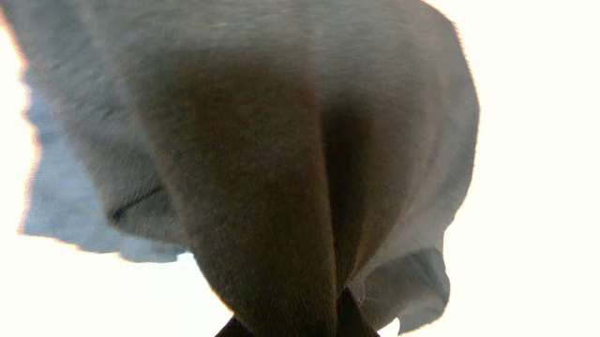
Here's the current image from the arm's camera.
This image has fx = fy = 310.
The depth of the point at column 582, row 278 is 229 millimetres.
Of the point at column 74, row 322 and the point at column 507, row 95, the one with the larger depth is the point at column 74, row 322.
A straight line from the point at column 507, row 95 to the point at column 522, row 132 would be 33 millimetres long.
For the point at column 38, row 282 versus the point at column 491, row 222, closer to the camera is the point at column 491, row 222.
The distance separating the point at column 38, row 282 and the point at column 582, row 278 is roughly 594 millimetres.
